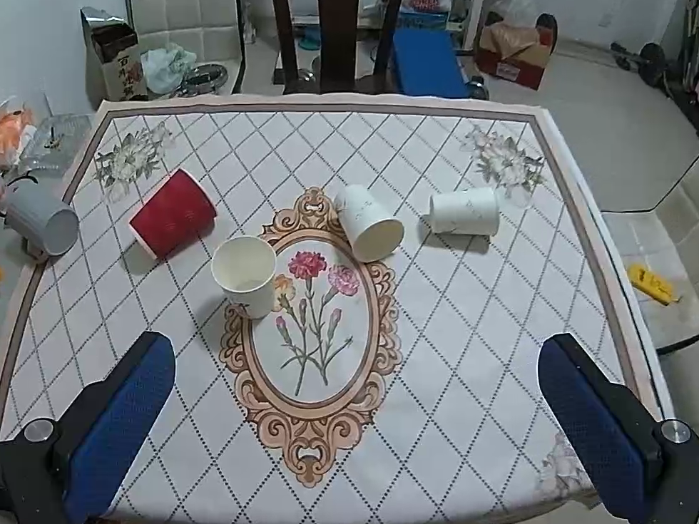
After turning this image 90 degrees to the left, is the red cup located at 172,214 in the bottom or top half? Bottom.
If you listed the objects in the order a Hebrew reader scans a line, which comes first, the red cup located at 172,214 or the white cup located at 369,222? The white cup.
